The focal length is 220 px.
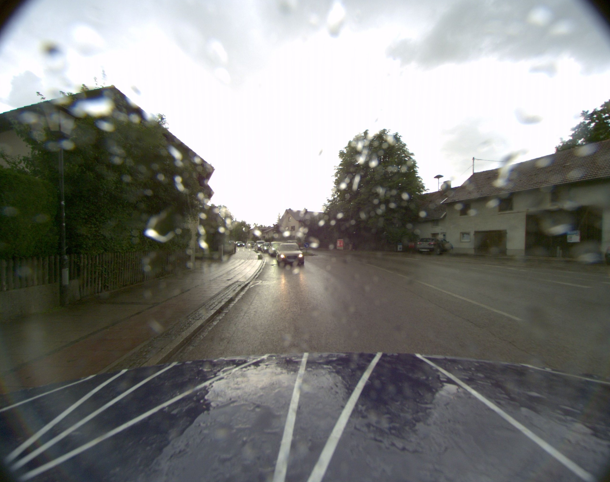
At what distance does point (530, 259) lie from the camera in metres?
15.2

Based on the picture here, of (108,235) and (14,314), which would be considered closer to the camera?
(14,314)

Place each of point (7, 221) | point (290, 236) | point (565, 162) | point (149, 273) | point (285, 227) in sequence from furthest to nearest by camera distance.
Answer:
point (285, 227) → point (290, 236) → point (565, 162) → point (149, 273) → point (7, 221)

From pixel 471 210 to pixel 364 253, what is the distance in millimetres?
10830

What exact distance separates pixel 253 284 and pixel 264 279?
1.03 meters

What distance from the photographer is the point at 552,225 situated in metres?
15.9

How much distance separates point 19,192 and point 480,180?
30.9m

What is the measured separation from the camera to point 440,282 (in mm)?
8079

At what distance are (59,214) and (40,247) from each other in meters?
1.05

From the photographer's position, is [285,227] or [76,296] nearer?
[76,296]

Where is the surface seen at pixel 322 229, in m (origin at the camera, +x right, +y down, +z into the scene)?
(3.09, -2.00, 38.30)

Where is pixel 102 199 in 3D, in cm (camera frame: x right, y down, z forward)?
(-513, -105, 556)

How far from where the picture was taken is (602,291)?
616cm

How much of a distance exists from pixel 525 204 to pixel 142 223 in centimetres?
2528

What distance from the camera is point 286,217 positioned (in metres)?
64.9

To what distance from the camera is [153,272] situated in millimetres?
7773

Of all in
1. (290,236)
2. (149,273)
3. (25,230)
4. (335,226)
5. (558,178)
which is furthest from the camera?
(290,236)

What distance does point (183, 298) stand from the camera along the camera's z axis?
608 cm

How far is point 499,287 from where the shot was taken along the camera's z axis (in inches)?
277

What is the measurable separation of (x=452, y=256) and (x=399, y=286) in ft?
49.9

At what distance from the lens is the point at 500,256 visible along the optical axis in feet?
60.8

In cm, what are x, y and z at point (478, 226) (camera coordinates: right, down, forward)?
(1628, -134, 2029)

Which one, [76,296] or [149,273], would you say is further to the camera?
[149,273]
